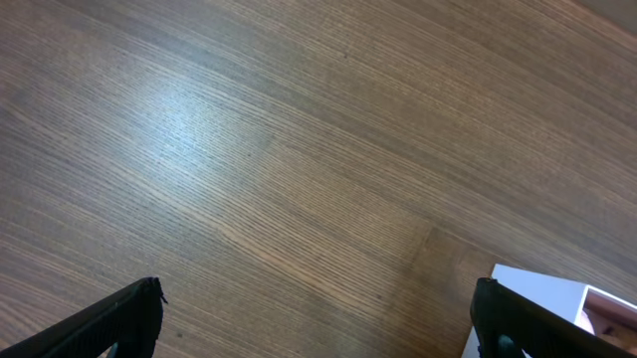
[request] what is distance of the container at 541,288 to the camera
[reply] 9.1 inches
[request] what sideways move puts the gripper in line with the container at 541,288?
[reply] 6.3 inches right
